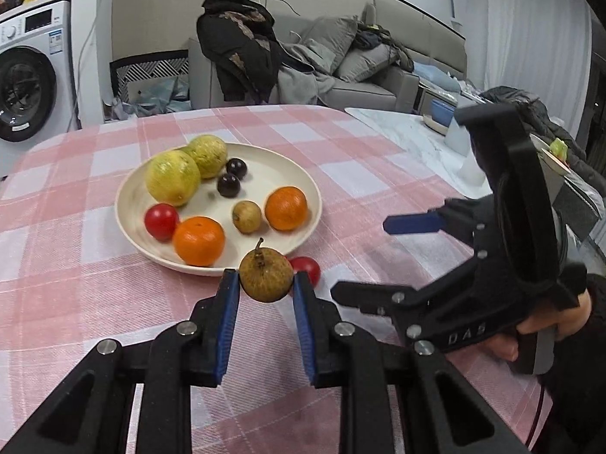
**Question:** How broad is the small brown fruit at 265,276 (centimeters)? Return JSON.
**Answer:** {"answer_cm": 2.6}

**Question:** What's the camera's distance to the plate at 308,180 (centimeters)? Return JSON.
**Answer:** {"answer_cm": 27.5}

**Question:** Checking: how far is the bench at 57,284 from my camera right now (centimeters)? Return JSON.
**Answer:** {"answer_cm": 16.6}

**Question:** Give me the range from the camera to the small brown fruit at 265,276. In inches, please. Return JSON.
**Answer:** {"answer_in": 4.5}

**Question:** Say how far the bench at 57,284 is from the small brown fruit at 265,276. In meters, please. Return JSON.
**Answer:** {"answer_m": 0.185}

